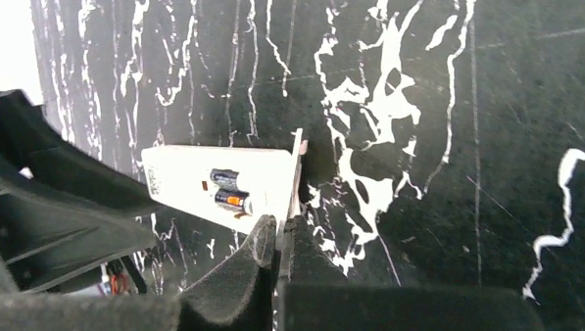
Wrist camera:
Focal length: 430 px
nearer to lens (point (153,274) / point (271,46)) - Point (271,46).
Distance (point (158,216), point (271,46)) - 20.9 cm.
closer one (point (158,216), point (539,31)) - Point (539,31).
farther from viewpoint point (527,150) vs point (40,83) - Point (40,83).
